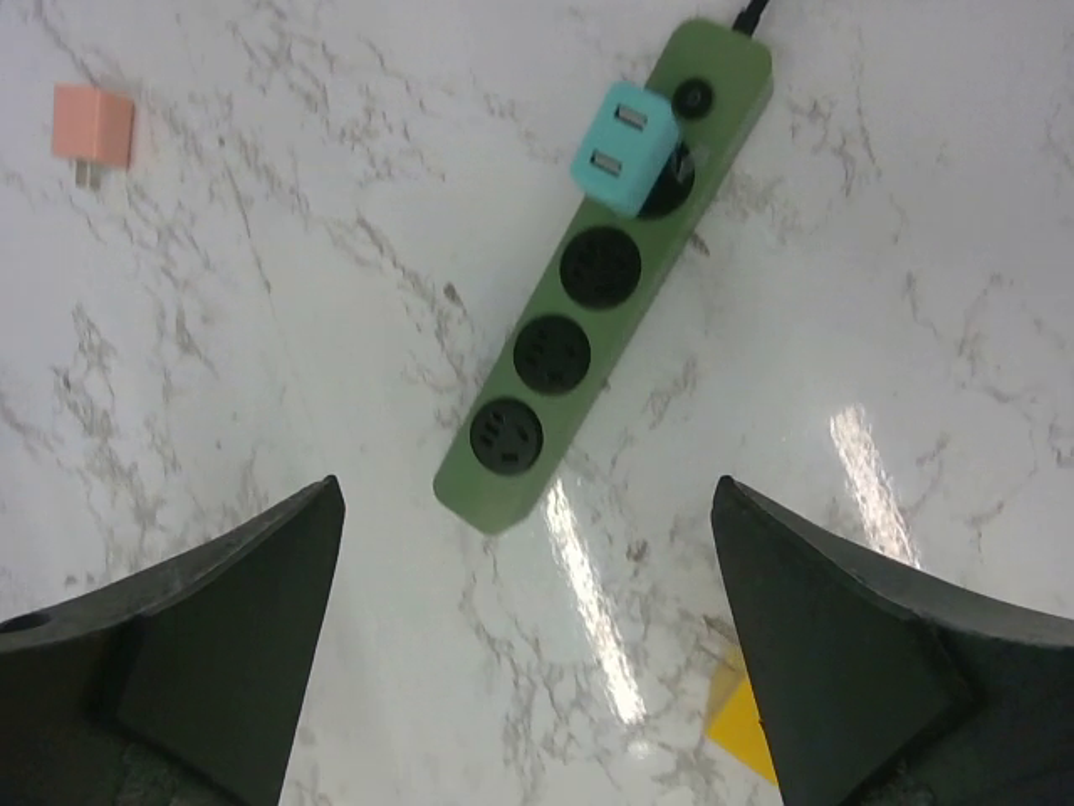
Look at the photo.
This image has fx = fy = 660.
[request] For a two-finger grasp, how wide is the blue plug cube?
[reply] Roughly 32 millimeters.
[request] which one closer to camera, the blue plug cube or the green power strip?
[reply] the blue plug cube
